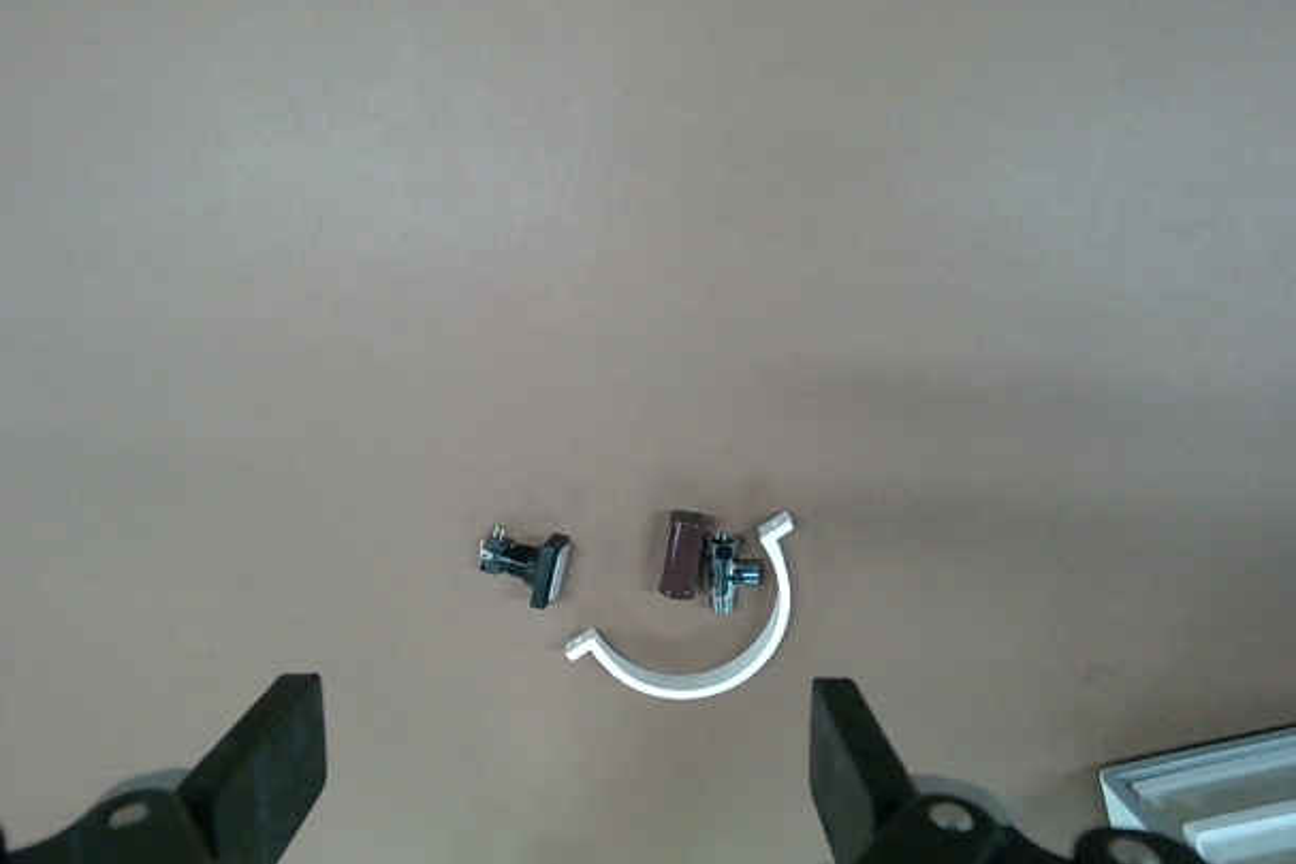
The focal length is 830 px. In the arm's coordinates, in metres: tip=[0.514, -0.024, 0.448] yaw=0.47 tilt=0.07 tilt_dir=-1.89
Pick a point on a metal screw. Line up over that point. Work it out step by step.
Metal screw: at (1132, 852)
Going straight down, the gripper lands at: (638, 410)
Offset right in the picture ≈ 0.074 m
Offset up in the picture ≈ 0.018 m (measured in the arm's xy plane; from this camera angle, the point appears below the landing spot)
Picture right, in the arm's axes = (cos(yaw), sin(yaw)) = (cos(0.47), sin(0.47)) = (0.892, 0.453)
Picture up, in the arm's axes = (-sin(yaw), cos(yaw)) = (-0.453, 0.892)
Move = offset right · picture right + offset up · picture up = 0.074 · (0.892, 0.453) + 0.018 · (-0.453, 0.892) = (0.058, 0.050) m
Target = tip + move = (0.514, -0.024) + (0.058, 0.050) = (0.572, 0.026) m
Distance to move = √(0.058² + 0.050²) = 0.077 m
Already lined up (within 0.02 m)? 0.077 ≥ 0.02, so no
